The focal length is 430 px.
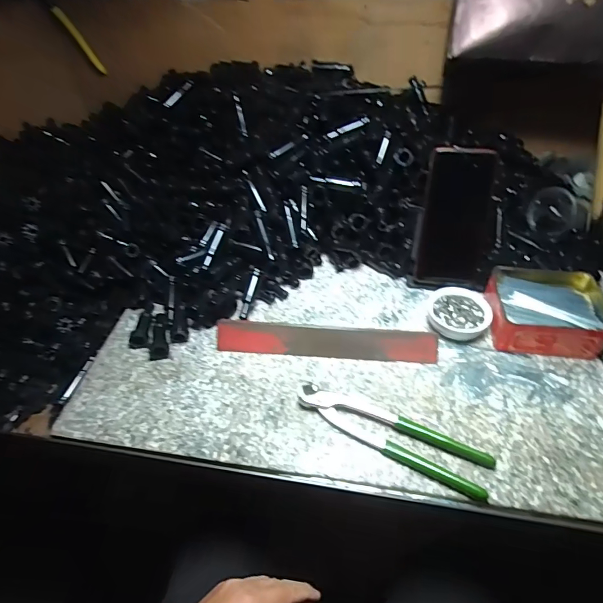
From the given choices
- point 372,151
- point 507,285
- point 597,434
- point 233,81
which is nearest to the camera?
point 597,434

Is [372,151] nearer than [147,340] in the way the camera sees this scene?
No

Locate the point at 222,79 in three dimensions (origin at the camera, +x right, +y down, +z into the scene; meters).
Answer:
(-0.129, -0.363, 0.709)

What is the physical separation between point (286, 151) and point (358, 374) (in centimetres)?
34.0

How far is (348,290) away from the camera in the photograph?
59.3 centimetres

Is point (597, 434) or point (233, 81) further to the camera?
point (233, 81)

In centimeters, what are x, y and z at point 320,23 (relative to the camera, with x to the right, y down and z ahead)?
(3.0, -42.7, 66.6)

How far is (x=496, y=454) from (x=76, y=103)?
2.919 ft

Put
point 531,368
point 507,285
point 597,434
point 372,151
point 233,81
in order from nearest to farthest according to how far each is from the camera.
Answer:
1. point 597,434
2. point 531,368
3. point 507,285
4. point 372,151
5. point 233,81

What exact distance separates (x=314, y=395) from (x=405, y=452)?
0.353 feet

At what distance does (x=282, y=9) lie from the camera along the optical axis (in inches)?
26.18

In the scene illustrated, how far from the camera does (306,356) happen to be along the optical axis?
0.512 metres

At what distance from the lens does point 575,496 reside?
385 mm

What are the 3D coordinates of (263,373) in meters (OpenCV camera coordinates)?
(-0.044, 0.083, 0.493)

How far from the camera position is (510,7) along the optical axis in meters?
0.538

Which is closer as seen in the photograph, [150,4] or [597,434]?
[597,434]

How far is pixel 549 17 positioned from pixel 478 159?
202mm

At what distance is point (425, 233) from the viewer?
0.551 metres

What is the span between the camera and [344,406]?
17.74 inches

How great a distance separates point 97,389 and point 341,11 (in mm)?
632

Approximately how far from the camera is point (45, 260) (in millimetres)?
561

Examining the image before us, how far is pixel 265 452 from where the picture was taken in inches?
16.70

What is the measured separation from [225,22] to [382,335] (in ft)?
1.889
